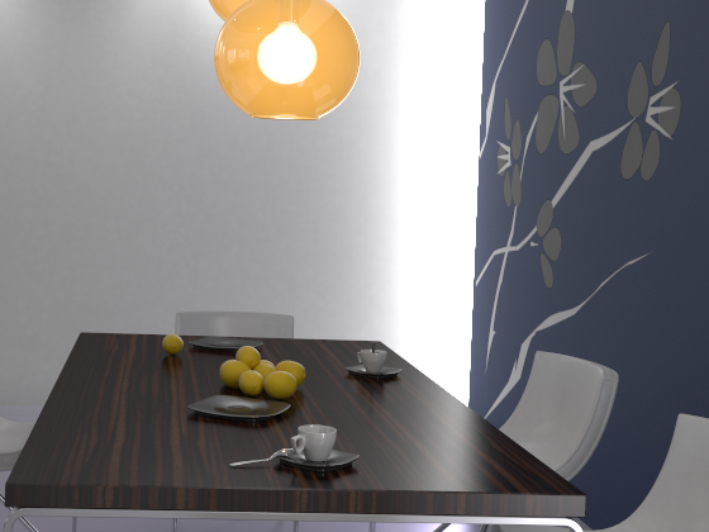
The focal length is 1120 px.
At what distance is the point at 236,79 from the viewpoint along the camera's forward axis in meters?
2.61

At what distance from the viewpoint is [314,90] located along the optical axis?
8.54ft

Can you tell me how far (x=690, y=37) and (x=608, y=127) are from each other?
741mm

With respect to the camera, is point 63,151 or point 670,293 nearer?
point 670,293

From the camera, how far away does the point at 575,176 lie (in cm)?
503

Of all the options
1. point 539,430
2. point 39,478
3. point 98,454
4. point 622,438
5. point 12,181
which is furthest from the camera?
point 12,181

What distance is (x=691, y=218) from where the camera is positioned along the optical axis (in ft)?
13.0

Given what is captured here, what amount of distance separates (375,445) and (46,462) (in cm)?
75

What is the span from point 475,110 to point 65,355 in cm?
283

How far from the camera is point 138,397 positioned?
2972 mm

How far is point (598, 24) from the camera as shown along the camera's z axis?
4800 millimetres

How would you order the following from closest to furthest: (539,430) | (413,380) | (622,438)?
(413,380) < (539,430) < (622,438)

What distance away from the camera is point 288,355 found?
12.6ft

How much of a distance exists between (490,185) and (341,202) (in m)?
0.93

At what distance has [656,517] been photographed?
120 inches

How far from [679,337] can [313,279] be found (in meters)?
2.97

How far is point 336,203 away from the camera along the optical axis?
6684 millimetres

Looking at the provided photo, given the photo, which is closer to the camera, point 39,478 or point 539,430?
point 39,478

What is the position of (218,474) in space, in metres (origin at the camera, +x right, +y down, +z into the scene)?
(-0.27, 0.41, 2.26)

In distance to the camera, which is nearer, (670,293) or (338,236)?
(670,293)

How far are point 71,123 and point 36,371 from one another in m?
1.46

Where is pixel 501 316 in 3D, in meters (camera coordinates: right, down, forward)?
(0.76, 0.26, 6.02)

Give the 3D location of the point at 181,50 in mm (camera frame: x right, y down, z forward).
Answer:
(-1008, -1263, 6453)
